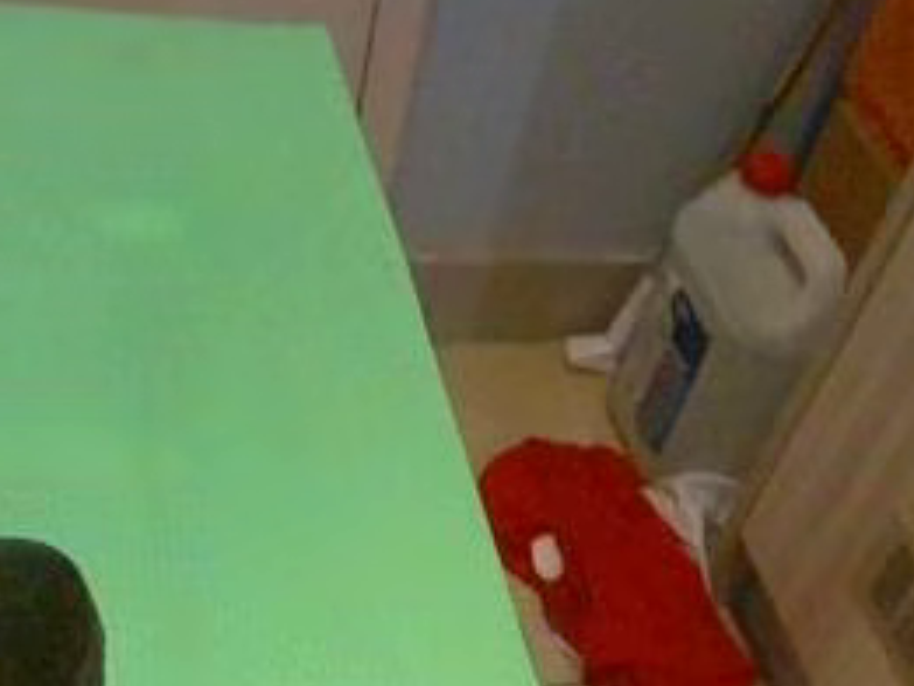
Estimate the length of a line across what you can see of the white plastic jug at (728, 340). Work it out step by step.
Real span ~ 21.7 cm
Edge pixels: (673, 469), (794, 186)
Span in pixels = sqrt((794 - 673)**2 + (469 - 186)**2) = 308 px
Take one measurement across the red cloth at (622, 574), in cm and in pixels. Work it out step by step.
Real span ~ 11.1 cm
Edge pixels: (551, 621), (677, 539)
Span in pixels = sqrt((677 - 551)**2 + (621 - 539)**2) = 150 px
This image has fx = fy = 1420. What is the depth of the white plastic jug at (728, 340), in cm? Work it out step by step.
Depth = focal length * real span / span in pixels = 1420 * 21.7 / 308 = 100.0 cm
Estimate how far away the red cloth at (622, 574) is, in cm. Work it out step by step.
Depth = focal length * real span / span in pixels = 1420 * 11.1 / 150 = 105.1 cm
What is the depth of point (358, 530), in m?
0.36
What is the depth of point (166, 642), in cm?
32.0
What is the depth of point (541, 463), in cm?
104.8
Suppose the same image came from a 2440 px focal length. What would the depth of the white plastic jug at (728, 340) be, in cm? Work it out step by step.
Depth = focal length * real span / span in pixels = 2440 * 21.7 / 308 = 171.9 cm
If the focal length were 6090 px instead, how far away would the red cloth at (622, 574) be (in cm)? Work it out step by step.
Depth = focal length * real span / span in pixels = 6090 * 11.1 / 150 = 450.7 cm
